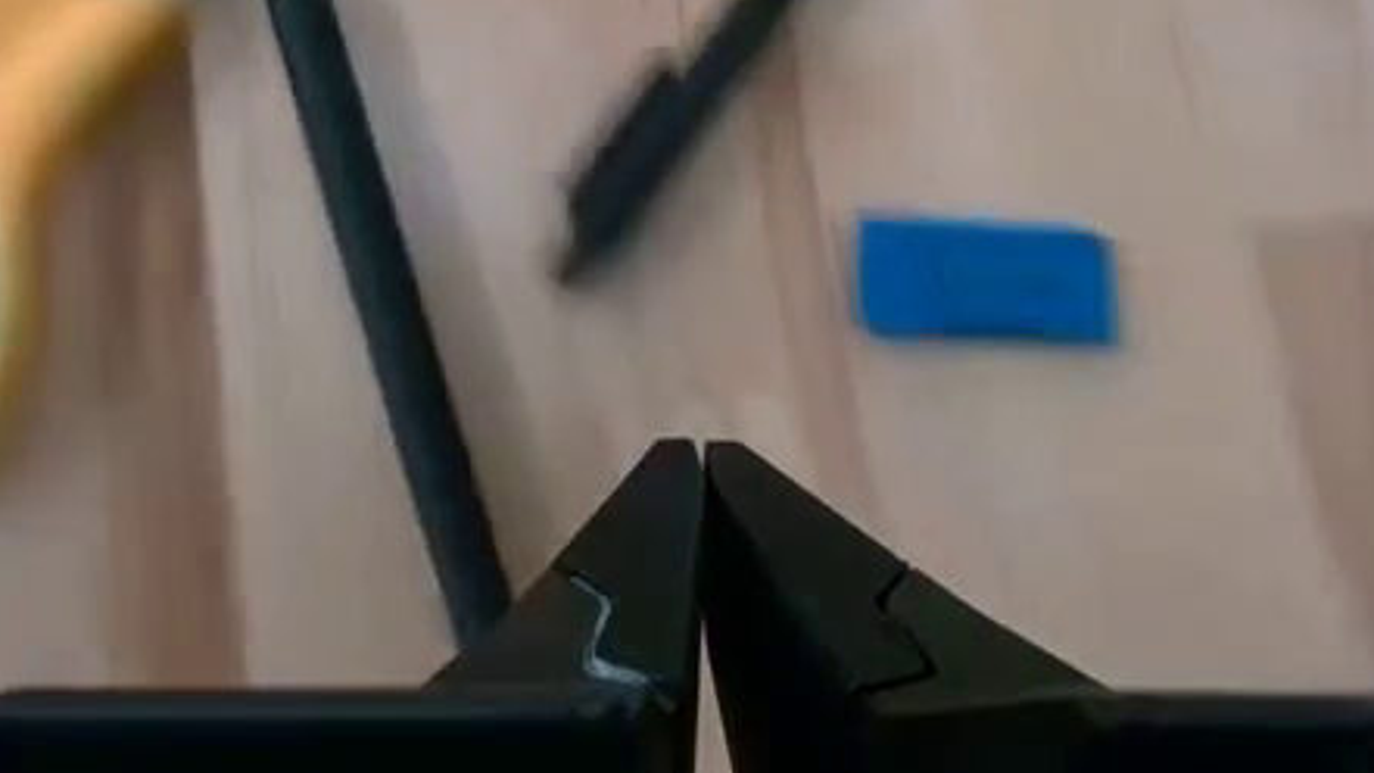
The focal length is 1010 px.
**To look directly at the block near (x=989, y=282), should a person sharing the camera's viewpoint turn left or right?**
right

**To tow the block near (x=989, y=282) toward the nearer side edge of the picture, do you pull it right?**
yes

